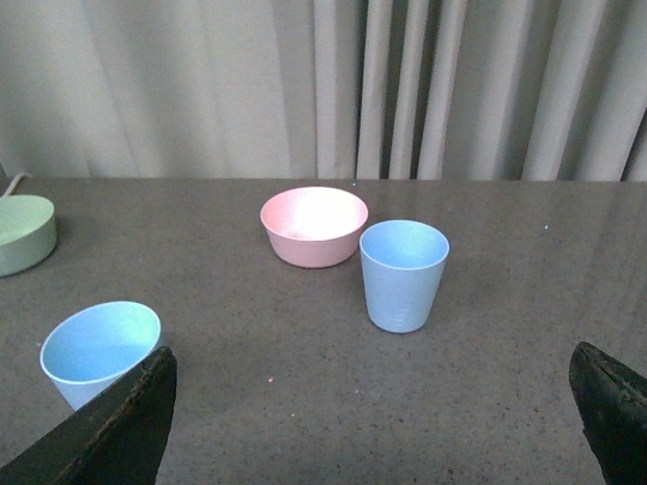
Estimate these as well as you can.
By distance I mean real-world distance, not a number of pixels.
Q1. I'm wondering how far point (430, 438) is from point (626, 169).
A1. 58.2 cm.

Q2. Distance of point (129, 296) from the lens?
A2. 48.9 cm.

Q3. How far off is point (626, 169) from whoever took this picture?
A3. 70.5 cm.

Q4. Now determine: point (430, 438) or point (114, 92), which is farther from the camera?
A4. Point (114, 92).

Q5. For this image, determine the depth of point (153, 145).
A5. 72.2 cm.

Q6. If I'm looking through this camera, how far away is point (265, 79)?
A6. 65.5 cm.

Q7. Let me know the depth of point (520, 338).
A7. 42.7 cm.

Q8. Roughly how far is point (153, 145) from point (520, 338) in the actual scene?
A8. 57.4 cm.

